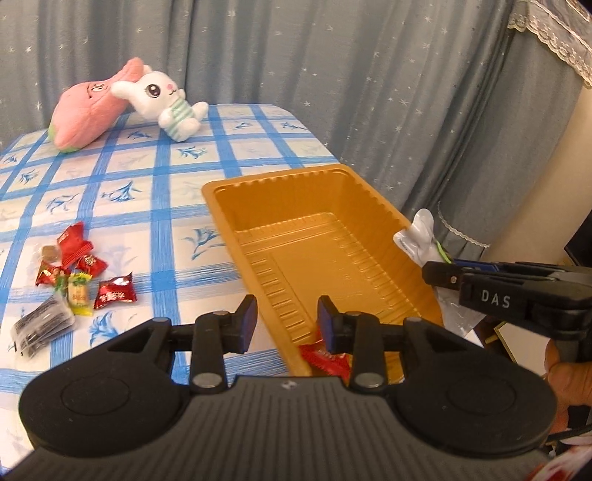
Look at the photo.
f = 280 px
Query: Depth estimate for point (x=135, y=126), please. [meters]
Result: 0.516 meters from the camera.
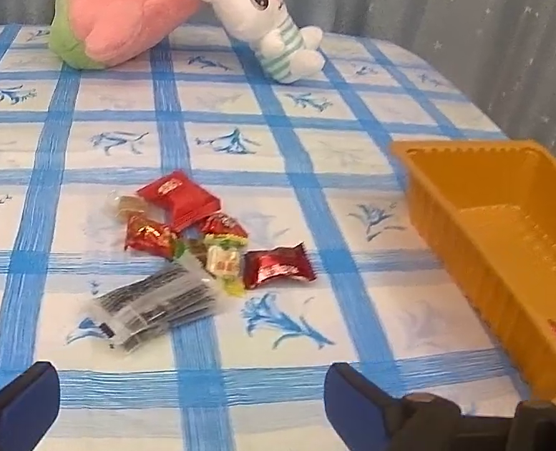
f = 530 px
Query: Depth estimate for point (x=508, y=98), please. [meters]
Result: 1.172 meters from the camera.
